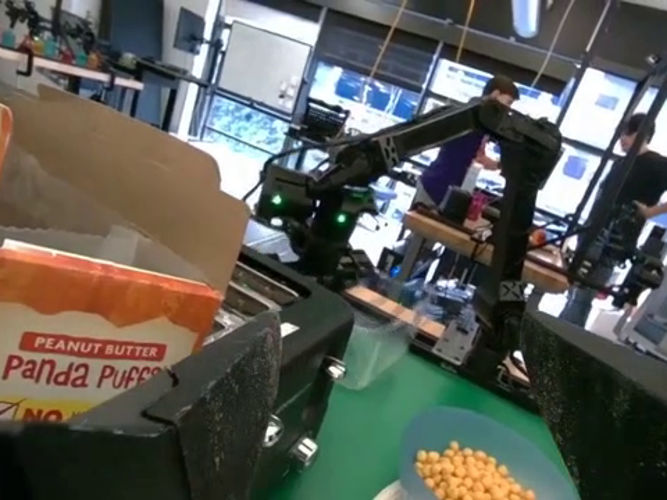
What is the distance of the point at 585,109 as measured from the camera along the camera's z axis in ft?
12.095

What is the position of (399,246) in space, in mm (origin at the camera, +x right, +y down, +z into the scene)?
(412, -22, 2769)

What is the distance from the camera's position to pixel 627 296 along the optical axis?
74.91 inches

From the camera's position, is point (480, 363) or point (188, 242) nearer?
point (188, 242)

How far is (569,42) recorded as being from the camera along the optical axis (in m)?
3.658

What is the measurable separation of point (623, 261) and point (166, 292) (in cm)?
233.2

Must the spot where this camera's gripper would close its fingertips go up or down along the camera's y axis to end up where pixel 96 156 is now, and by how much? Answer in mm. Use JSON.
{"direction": "up", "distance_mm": 60}

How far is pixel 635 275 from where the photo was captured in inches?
68.89

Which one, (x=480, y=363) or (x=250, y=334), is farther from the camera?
(x=480, y=363)

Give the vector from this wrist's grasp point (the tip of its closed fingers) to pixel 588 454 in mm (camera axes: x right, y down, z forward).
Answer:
(28, 16, -32)

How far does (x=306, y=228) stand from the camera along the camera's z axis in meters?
0.587

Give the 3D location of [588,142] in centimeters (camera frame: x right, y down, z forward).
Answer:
(218.5, -92.4, 370.9)

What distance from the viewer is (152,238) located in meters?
0.179

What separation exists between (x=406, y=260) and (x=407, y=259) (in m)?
0.023

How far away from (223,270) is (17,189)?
0.121 metres

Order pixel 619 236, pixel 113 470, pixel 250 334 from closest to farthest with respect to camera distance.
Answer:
pixel 113 470
pixel 250 334
pixel 619 236

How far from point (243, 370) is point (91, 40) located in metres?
4.169

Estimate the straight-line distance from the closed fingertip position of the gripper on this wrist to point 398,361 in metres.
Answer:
0.634

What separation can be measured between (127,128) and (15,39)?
11.914ft

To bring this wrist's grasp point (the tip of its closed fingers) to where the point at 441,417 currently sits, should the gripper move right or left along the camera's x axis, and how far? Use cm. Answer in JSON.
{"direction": "right", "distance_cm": 10.4}

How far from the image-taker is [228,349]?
0.276 feet

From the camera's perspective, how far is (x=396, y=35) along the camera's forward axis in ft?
13.160

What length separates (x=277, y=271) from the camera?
452mm

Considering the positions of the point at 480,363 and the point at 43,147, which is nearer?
the point at 43,147

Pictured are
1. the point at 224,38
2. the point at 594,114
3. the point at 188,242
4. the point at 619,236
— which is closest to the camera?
the point at 188,242

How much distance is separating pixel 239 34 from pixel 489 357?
437.7cm

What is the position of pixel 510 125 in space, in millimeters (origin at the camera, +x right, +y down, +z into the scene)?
(235, -165, 582)
